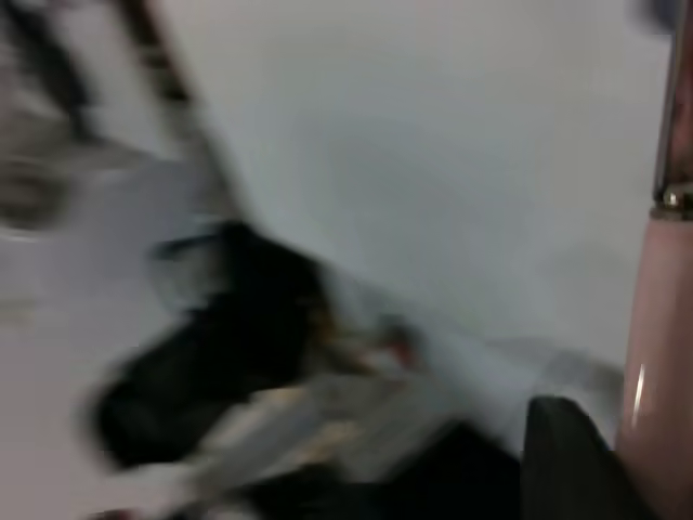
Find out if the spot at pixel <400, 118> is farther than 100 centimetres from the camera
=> no
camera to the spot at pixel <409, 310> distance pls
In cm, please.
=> 56.4 centimetres
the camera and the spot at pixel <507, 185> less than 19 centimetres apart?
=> no
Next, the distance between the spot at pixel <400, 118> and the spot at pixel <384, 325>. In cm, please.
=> 23.2 centimetres
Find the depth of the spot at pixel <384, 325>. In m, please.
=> 0.618 metres
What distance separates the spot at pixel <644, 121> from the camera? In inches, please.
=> 11.9 inches
